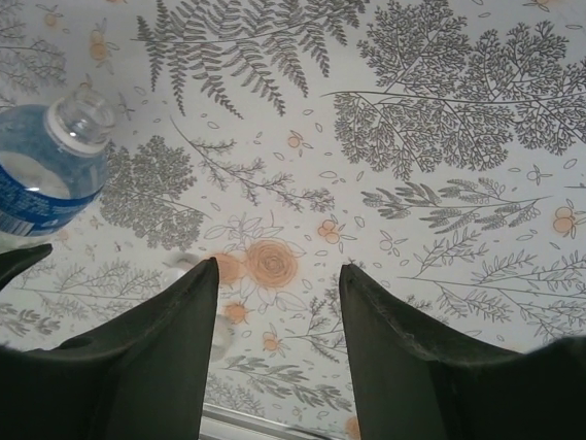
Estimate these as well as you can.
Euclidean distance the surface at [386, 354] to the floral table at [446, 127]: 20.1 cm
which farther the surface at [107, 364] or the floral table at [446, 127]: the floral table at [446, 127]
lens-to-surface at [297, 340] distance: 32.1 cm
